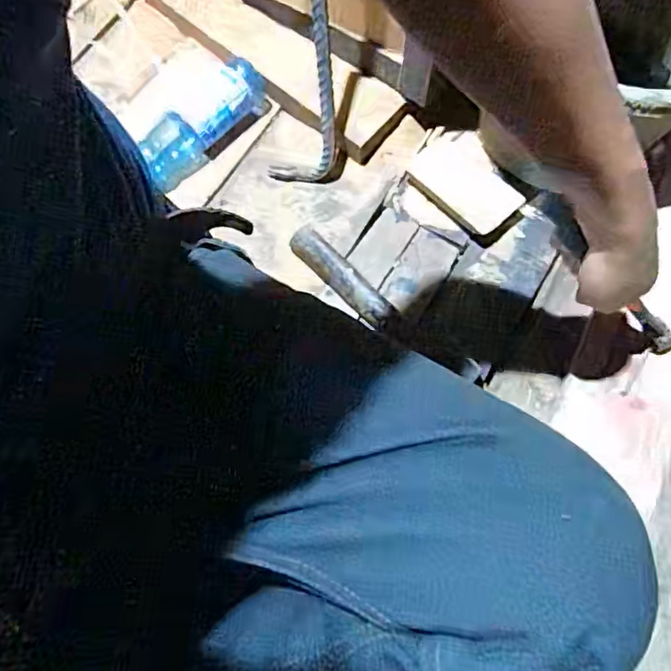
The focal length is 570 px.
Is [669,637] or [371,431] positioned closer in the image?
[371,431]

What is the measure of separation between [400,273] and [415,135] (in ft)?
0.604

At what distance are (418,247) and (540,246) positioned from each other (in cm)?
14.4

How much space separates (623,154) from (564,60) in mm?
77

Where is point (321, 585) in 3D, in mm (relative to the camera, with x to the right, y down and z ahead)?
(-6, 132, 312)

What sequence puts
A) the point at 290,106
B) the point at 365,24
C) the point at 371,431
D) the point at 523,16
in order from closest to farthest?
the point at 523,16
the point at 371,431
the point at 365,24
the point at 290,106

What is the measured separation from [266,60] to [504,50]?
1.631 feet

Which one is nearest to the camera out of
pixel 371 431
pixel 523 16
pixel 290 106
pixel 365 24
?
pixel 523 16

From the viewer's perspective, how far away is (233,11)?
73.2cm

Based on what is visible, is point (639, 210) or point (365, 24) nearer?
point (639, 210)

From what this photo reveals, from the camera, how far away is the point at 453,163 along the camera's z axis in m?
0.678

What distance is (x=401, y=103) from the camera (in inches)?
26.86

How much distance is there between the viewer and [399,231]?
664 mm

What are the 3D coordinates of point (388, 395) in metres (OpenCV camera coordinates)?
(0.032, 0.034, 0.336)

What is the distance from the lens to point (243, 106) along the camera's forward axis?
0.697 m

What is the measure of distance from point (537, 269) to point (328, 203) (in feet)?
0.845

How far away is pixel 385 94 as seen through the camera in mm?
683

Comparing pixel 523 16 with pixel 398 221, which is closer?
pixel 523 16

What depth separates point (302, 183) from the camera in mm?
699

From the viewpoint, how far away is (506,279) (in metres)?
0.644

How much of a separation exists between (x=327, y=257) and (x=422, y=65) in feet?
0.814

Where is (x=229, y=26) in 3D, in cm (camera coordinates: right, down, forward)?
(-13.4, -39.9, 72.9)

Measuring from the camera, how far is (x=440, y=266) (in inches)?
25.61
